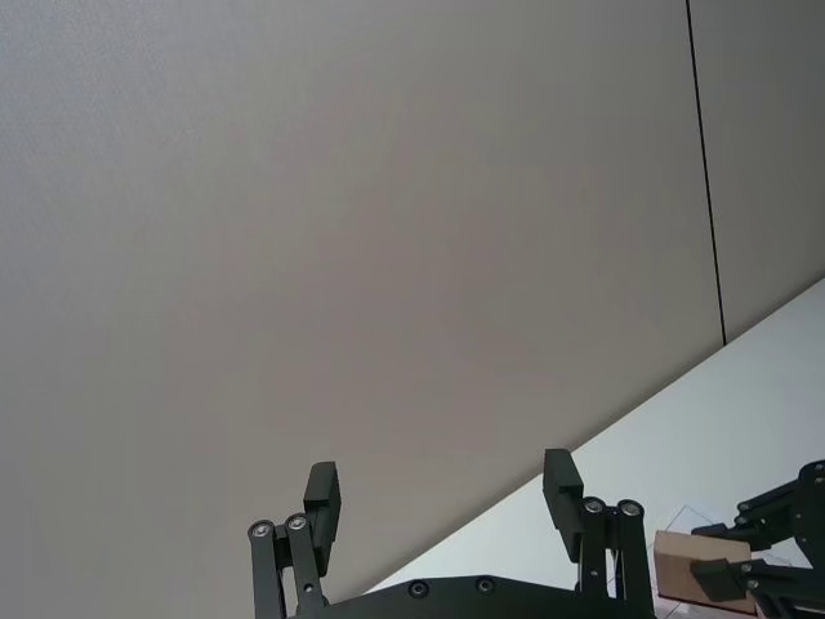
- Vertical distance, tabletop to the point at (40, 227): 28 cm
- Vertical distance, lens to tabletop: 30 cm
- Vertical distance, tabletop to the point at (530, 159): 24 cm
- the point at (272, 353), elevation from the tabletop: 17 cm
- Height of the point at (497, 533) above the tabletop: 0 cm
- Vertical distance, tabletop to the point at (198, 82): 33 cm
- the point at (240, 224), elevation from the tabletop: 25 cm
